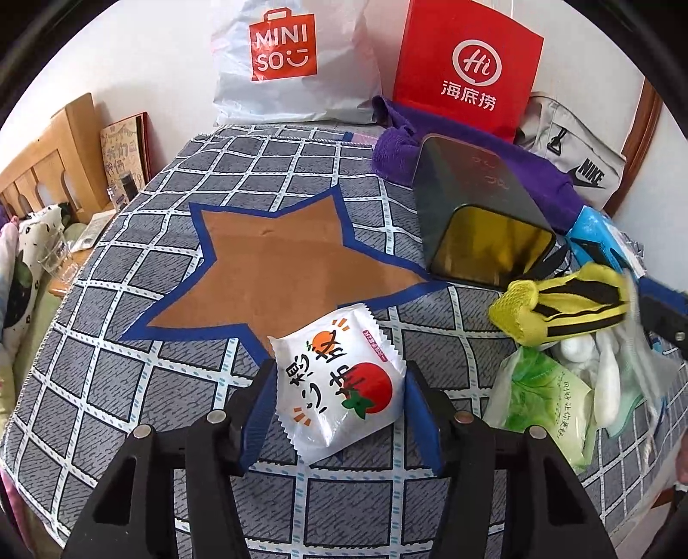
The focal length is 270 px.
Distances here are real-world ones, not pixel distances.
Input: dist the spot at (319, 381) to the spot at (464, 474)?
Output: Approximately 72 millimeters.
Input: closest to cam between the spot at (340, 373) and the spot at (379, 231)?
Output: It looks like the spot at (340, 373) is nearer.
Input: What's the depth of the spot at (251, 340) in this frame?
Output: I'd estimate 129 millimeters.
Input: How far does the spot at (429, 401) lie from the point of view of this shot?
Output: Around 85 millimeters.
